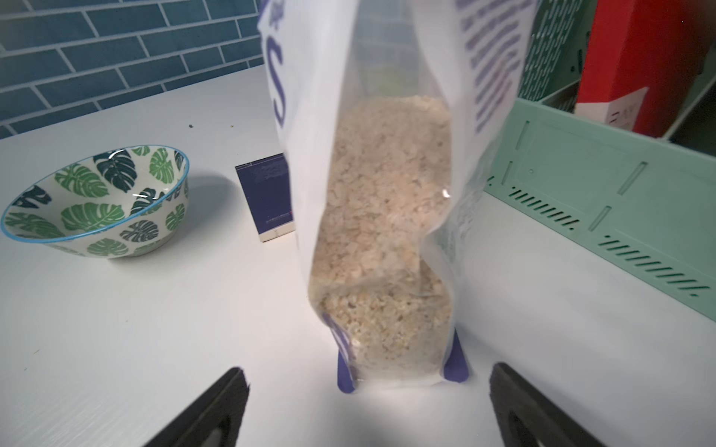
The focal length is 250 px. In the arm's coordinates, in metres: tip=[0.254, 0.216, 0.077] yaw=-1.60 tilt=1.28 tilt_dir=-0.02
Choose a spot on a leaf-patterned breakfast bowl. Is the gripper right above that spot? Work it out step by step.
Leaf-patterned breakfast bowl: at (108, 207)
Spot straight below the gripper: (365, 422)
Offset right in the image ≈ -0.249 m
Offset up in the image ≈ 0.154 m
Image right, in the arm's axes = (cos(yaw), sin(yaw)) = (cos(-1.60), sin(-1.60)) = (-0.029, -1.000)
Image up, in the arm's axes = (-sin(yaw), cos(yaw)) = (1.000, -0.029)
Move = offset right × image right + offset up × image up = -0.249 × (-0.029, -1.000) + 0.154 × (1.000, -0.029) = (0.161, 0.245) m
Goal = tip + move = (0.254, 0.216) + (0.161, 0.245) = (0.415, 0.461) m
Distance to move = √(0.161² + 0.245²) = 0.293 m
Lined up (within 0.02 m)? 0.293 ≥ 0.02, so no
